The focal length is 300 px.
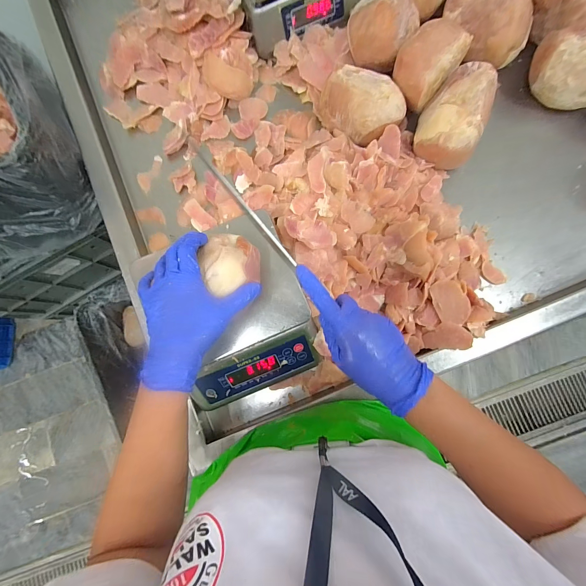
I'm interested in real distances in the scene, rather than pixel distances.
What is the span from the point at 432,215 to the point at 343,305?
0.924ft

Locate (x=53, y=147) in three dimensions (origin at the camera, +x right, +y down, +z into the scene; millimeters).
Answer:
(-377, -230, 472)

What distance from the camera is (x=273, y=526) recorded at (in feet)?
0.721

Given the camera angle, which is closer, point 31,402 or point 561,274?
point 561,274

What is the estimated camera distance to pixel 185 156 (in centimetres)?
58.3

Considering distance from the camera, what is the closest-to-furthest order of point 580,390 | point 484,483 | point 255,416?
point 484,483
point 255,416
point 580,390

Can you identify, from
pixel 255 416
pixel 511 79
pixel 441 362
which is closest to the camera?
pixel 441 362

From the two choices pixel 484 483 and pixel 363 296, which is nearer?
pixel 484 483

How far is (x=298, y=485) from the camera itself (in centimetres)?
25.2

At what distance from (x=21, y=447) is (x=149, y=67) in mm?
1664

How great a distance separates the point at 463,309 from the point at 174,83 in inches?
26.64

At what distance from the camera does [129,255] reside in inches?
20.21

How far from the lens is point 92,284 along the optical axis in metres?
0.878

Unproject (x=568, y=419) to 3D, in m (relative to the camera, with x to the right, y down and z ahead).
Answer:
(1.170, 0.539, 1.274)

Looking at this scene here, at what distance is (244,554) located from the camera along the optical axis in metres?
0.205

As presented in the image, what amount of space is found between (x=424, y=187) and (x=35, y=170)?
616 mm

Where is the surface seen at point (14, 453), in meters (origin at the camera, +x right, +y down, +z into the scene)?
(-1.249, 0.721, 1.344)

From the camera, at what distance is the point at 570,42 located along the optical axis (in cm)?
50.4

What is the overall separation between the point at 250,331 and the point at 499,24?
67.6 centimetres

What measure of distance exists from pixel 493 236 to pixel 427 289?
185mm

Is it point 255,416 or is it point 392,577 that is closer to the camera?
point 392,577

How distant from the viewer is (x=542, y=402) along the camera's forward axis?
128.5 cm

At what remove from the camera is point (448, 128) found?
19.03 inches
